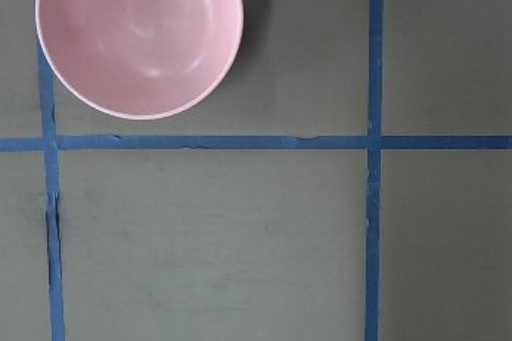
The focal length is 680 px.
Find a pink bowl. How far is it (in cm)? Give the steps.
Pixel: (139, 2)
Opposite edges: (36, 13), (242, 13)
Size in the image = 242 - 36 = 206 px
Real size ~ 13.4 cm
Depth = focal length * real size / size in the image = 680 * 13.4 / 206 = 44.2 cm
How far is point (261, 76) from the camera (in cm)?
49.4
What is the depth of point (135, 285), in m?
0.518
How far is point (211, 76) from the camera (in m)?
0.457
